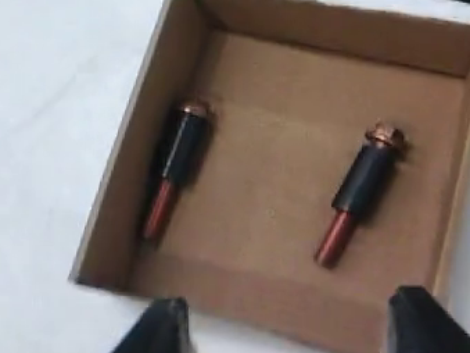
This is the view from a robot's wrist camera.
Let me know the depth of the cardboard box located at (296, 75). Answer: 35.9 cm.
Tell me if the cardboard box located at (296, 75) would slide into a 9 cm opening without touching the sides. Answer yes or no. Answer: No.
